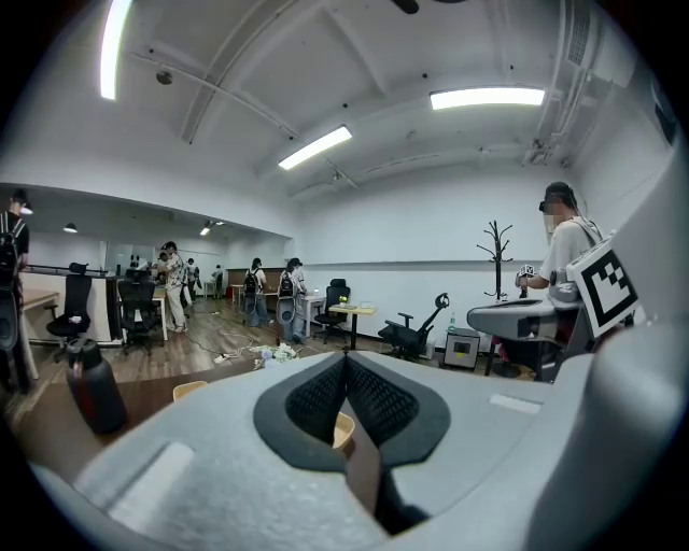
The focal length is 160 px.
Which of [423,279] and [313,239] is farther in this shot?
[313,239]

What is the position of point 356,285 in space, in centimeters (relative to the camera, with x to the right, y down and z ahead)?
(25.7, 20.9, 293.4)

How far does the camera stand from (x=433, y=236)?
2219mm

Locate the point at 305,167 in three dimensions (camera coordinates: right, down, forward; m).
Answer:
(-0.699, -1.998, 2.661)

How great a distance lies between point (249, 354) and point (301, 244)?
2464 mm

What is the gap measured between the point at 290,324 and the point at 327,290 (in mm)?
950

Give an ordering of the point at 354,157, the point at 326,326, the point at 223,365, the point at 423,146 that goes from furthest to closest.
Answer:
1. the point at 326,326
2. the point at 354,157
3. the point at 423,146
4. the point at 223,365

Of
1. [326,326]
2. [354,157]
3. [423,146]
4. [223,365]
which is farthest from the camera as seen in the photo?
[326,326]

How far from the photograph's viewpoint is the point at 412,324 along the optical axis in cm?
238.8

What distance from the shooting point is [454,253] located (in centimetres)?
205.9

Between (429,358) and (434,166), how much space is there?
2.949m

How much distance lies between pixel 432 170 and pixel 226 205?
3.499 m

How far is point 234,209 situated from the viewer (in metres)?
2.445

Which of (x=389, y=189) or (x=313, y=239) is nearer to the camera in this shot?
(x=389, y=189)

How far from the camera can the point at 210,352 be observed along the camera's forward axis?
1.718 meters

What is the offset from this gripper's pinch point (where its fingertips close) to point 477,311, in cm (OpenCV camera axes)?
(14.8, -1.0, 4.4)

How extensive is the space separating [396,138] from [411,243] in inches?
62.64

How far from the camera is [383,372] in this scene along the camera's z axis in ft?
0.238

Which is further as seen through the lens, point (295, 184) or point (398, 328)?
point (295, 184)

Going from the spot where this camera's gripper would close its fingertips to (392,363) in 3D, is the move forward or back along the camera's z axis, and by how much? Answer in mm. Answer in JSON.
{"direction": "back", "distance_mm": 28}

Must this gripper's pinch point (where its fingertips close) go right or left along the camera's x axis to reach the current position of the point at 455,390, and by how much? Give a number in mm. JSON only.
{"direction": "right", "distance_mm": 39}

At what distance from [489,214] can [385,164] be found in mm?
1735

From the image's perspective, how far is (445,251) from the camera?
83.84 inches

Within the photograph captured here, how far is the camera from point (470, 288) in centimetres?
196.9

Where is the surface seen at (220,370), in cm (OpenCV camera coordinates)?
(-47.3, 37.4, 48.2)

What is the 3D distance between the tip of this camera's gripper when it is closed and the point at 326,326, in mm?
3186

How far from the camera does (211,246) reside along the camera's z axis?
480.5 centimetres
